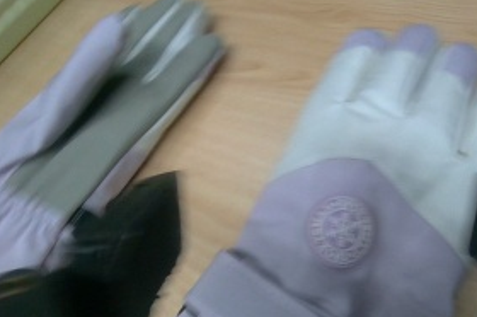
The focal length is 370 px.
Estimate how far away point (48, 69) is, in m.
0.314
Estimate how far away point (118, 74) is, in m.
0.251
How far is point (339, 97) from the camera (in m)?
0.193
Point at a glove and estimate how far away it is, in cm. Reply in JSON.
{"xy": [317, 304], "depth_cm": 14.9}
